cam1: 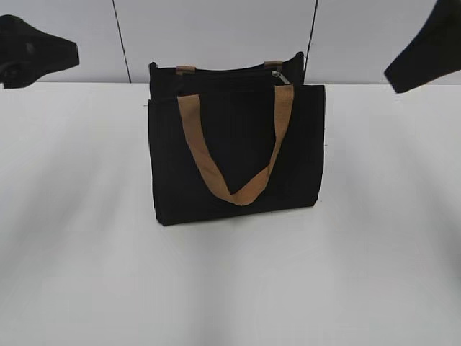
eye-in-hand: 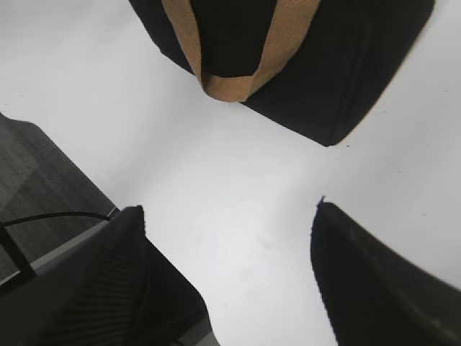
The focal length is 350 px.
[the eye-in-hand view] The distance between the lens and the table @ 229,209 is 40.0 centimeters.
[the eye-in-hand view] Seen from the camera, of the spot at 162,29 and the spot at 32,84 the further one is the spot at 32,84.
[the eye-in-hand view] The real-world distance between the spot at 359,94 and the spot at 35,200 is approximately 147.1 centimeters.
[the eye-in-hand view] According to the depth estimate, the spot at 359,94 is 30.2 centimeters from the camera.
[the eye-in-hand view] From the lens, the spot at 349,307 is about 9.0 centimeters away.
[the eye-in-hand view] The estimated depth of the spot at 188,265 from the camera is 40.6 centimeters.
